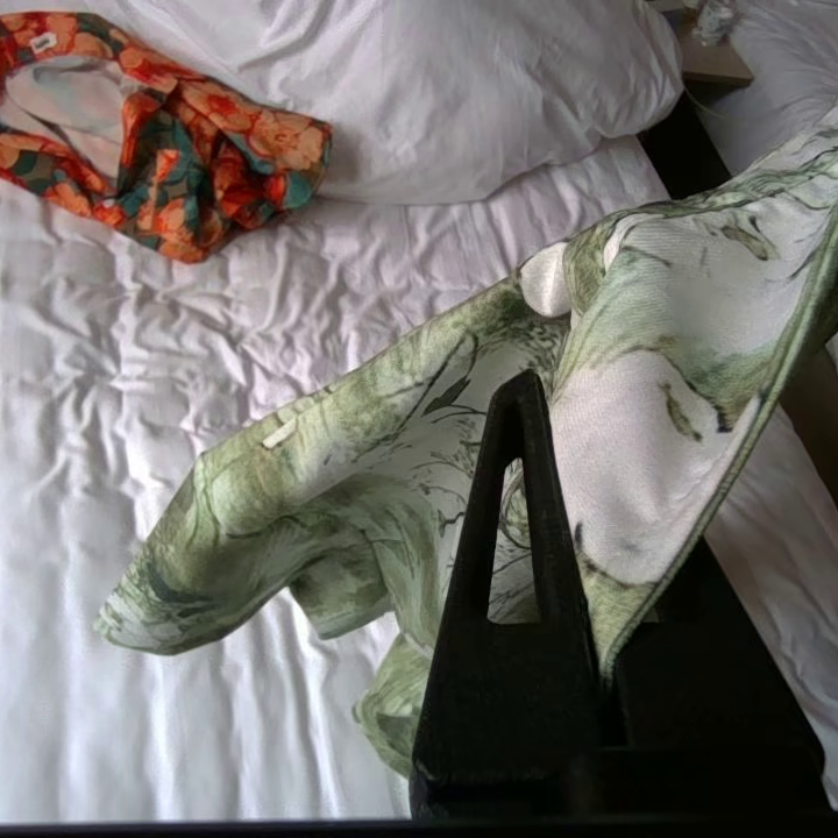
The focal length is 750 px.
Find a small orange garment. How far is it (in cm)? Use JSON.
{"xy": [116, 132], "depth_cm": 86.3}
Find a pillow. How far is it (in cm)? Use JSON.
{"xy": [468, 91], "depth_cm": 98.0}
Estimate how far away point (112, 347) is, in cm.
79.5
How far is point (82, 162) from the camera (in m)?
0.88
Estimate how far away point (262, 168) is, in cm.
88.9
